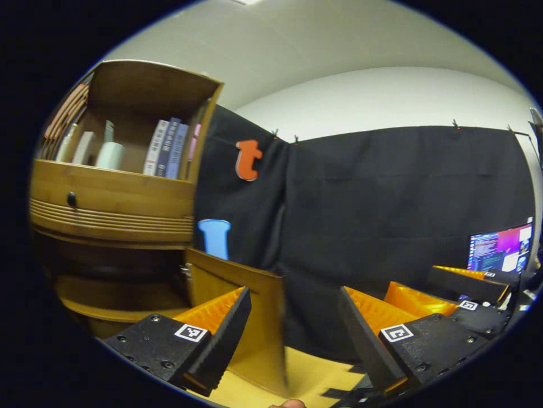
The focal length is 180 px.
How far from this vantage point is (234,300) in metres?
0.12

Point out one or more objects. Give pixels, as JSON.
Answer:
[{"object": "shoe cabinet", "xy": [115, 198]}]

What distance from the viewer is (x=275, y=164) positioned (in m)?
0.91

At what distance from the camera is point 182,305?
1.038 feet

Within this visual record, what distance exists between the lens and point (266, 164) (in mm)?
886

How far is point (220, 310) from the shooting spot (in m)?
0.10

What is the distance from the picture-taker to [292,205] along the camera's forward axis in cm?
91.2

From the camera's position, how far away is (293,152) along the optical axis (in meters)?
1.00
